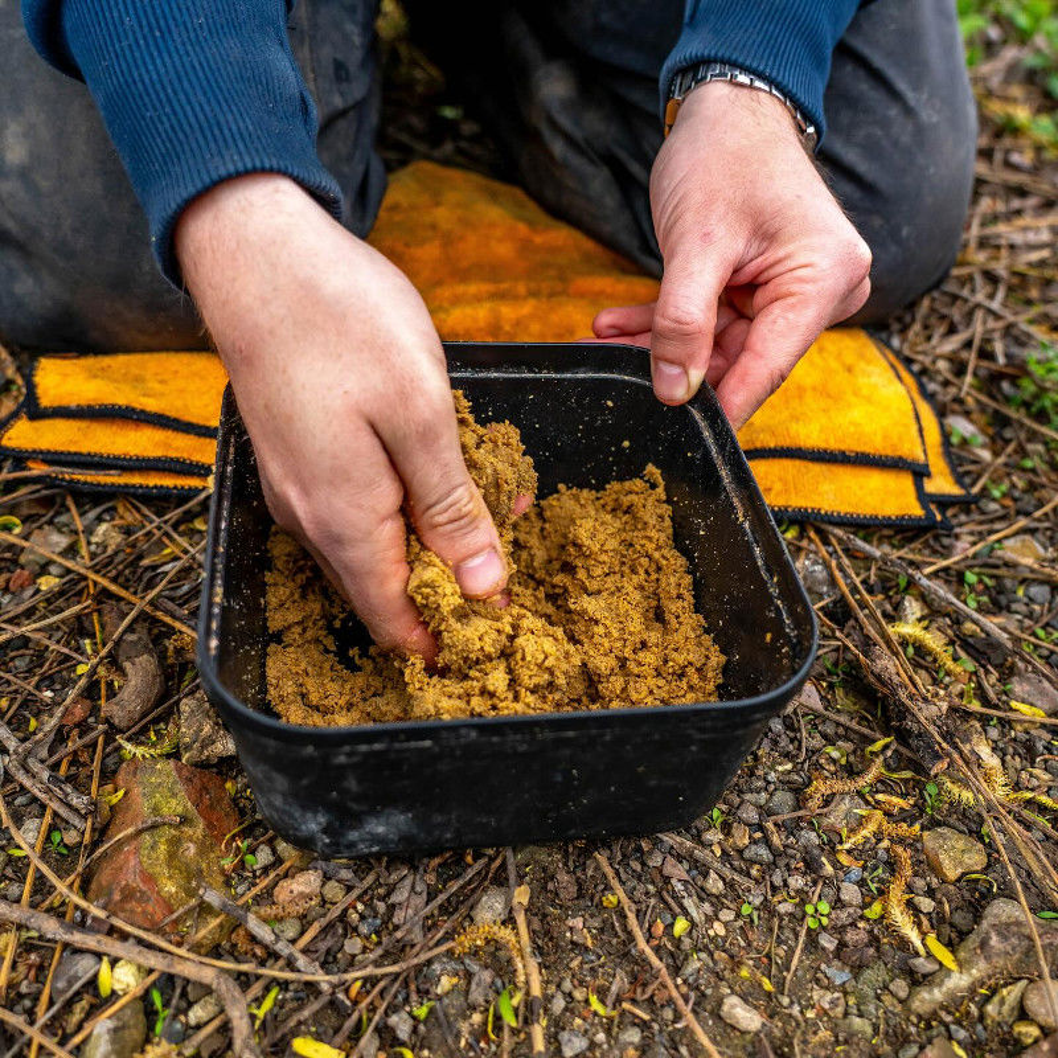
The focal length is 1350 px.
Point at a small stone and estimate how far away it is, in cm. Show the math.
Position in the image: (165, 847)
Edges: (134, 925), (192, 767)
Span in pixels = √((192 - 134)² + (925 - 767)²) = 168 px
Real span ≈ 5.5 cm
Depth = focal length · real span / span in pixels = 1350 · 5.5 / 168 = 44.2 cm
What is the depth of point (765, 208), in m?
0.485
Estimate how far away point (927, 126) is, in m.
0.635
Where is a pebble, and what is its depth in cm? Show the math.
Position in the image: (952, 853)
Edges: (922, 843), (987, 865)
Span in pixels = √((987 - 922)² + (865 - 843)²) = 69 px
Real span ≈ 2.4 cm
Depth = focal length · real span / span in pixels = 1350 · 2.4 / 69 = 47.0 cm
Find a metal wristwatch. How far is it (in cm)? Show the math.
Position in the image: (734, 78)
Edges: (672, 78), (815, 126)
Span in pixels = √((815 - 672)² + (126 - 78)²) = 151 px
Real span ≈ 6.0 cm
Depth = focal length · real span / span in pixels = 1350 · 6.0 / 151 = 53.6 cm
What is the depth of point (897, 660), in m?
0.530
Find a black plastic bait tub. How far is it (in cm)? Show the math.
Position in the image: (527, 751)
Edges: (251, 778), (770, 513)
Span in pixels = √((770 - 251)² + (778 - 513)²) = 583 px
Real span ≈ 18.6 cm
Depth = focal length · real span / span in pixels = 1350 · 18.6 / 583 = 43.1 cm
